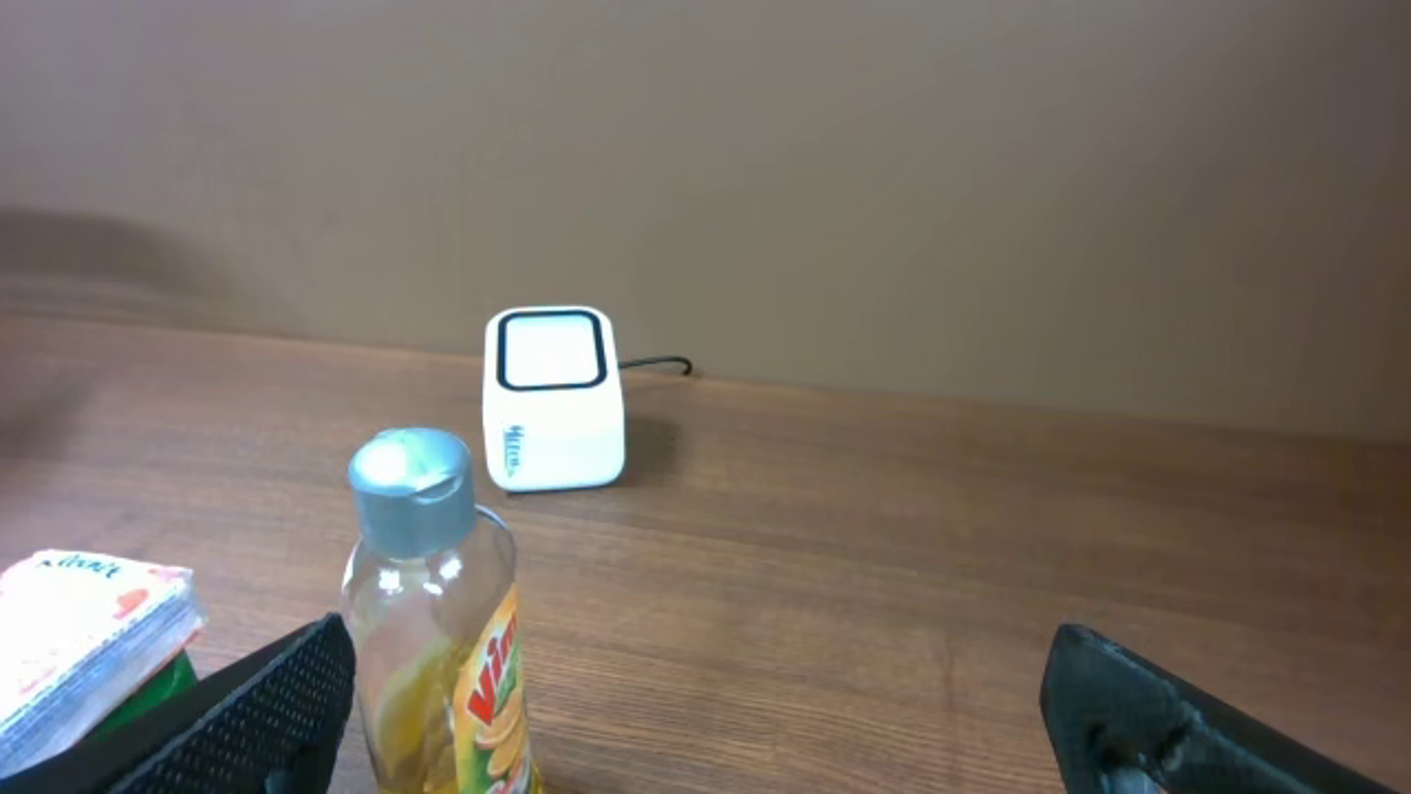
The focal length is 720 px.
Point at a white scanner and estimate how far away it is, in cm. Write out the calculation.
Location: (556, 431)
Edge pixels: (484, 401), (620, 394)
Span in the image = √((620 − 484)² + (401 − 394)²) = 136 px
Actual span ≈ 8.7 cm
Depth = focal length × actual span / span in the image = 720 × 8.7 / 136 = 46.1 cm
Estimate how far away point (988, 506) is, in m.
0.472
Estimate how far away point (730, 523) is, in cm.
44.5
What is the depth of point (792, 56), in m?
0.523
